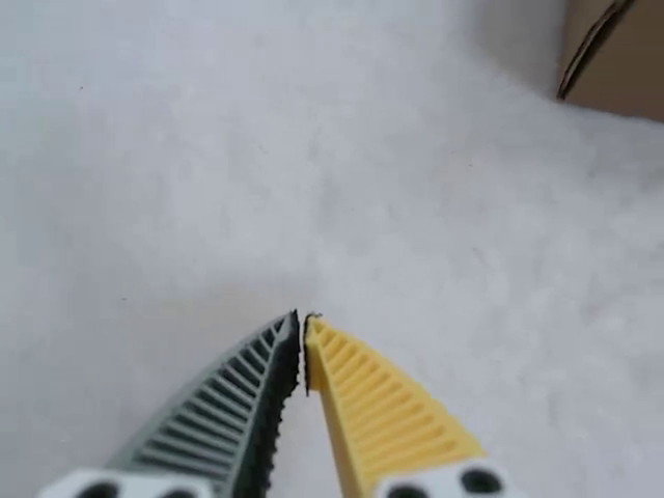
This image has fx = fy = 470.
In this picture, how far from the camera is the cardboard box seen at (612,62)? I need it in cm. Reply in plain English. The cardboard box seen at (612,62) has a depth from the camera of 14.9 cm.
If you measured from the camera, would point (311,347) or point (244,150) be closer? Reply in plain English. Between point (244,150) and point (311,347), the nearer to the camera turns out to be point (311,347).
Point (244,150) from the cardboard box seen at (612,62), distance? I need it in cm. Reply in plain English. From point (244,150) to the cardboard box seen at (612,62) it is 12.7 cm.
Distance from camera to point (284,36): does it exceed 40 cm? No.
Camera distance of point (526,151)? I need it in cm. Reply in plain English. Relative to the camera, point (526,151) sits at a depth of 16.7 cm.
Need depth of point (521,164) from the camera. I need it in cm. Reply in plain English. The picture puts point (521,164) at a depth of 16.6 cm.
